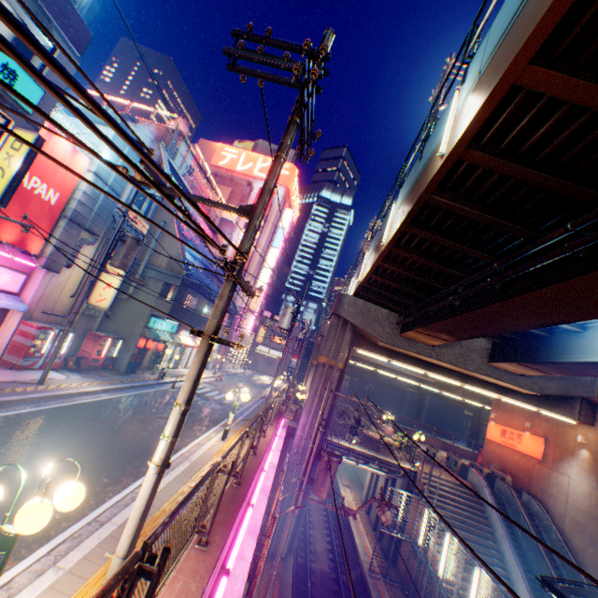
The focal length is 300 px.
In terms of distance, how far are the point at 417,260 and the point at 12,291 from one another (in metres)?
17.2

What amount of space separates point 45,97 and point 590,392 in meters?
29.2

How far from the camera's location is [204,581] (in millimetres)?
4094

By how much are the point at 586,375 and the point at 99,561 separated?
18472 millimetres

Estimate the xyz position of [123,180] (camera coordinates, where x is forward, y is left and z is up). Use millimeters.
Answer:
(16125, 9448, 6374)

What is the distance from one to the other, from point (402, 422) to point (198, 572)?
57.1m

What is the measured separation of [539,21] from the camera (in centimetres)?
390

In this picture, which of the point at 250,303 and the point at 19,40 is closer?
the point at 19,40

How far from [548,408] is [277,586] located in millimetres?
18540

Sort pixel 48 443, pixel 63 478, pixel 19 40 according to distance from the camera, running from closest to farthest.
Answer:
pixel 63 478, pixel 48 443, pixel 19 40

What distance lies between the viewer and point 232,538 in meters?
6.51

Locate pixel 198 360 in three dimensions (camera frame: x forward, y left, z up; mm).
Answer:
(4184, 1405, -856)

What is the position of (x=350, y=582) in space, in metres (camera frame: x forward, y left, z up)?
(3.97, -0.69, -3.77)

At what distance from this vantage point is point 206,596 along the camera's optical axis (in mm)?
4574

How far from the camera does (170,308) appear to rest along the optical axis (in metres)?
20.5

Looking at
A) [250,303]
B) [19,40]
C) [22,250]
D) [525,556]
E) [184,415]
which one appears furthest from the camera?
[250,303]

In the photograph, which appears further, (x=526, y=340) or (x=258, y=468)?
(x=526, y=340)

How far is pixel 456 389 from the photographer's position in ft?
106

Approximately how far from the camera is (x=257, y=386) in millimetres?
38406

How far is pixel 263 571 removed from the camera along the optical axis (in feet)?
49.3

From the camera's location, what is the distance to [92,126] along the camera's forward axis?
153 cm

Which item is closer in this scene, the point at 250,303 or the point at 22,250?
the point at 22,250

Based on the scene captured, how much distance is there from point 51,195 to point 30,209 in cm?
109
